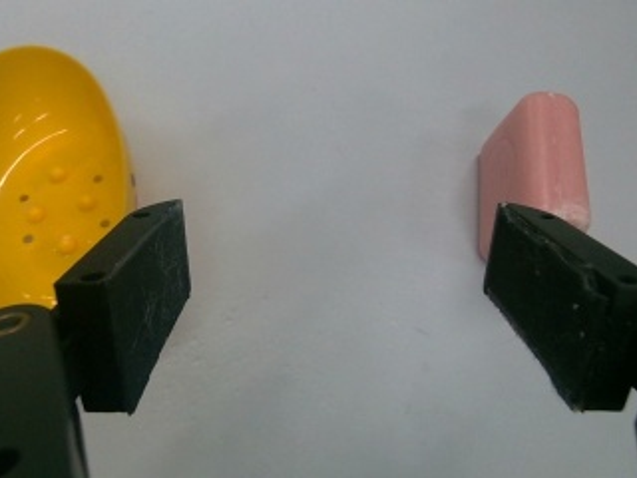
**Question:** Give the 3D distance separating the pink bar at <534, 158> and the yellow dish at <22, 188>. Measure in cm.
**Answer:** I'd say 23.0 centimeters.

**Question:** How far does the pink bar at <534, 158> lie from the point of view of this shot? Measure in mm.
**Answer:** I'd say 198 millimeters.

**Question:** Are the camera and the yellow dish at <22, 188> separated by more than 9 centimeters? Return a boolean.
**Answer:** true

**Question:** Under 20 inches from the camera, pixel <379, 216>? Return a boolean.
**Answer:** true

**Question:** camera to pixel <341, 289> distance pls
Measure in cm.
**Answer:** 21.3 centimeters.

